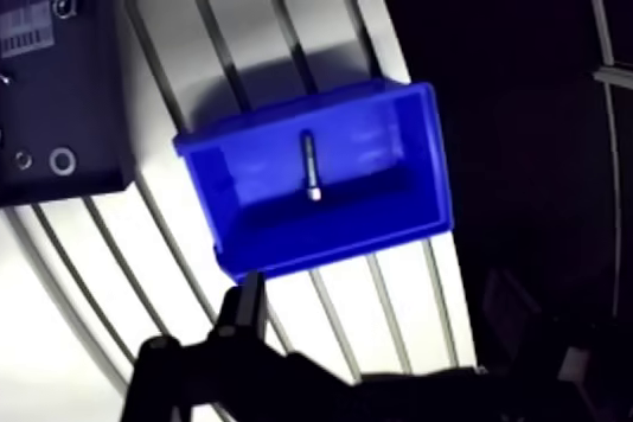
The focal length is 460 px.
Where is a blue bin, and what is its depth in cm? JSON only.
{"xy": [282, 232], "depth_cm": 34.3}
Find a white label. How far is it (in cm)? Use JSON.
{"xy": [25, 30], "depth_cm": 27.9}
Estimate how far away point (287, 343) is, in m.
0.418
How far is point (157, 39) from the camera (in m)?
0.301
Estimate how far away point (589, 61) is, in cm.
122.2
